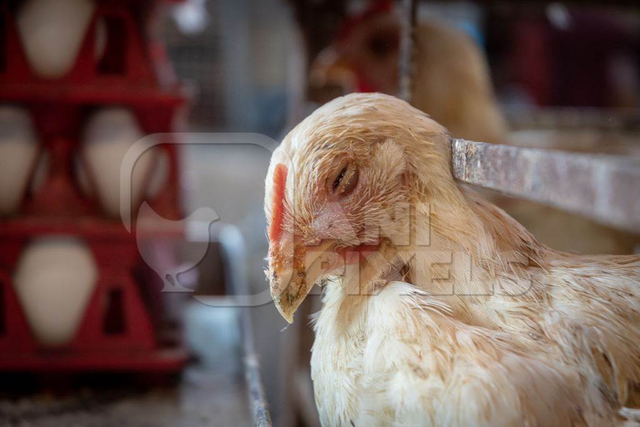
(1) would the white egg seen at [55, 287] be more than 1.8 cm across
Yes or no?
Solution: Yes.
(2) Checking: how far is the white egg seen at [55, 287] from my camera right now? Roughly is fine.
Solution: Approx. 44 cm.
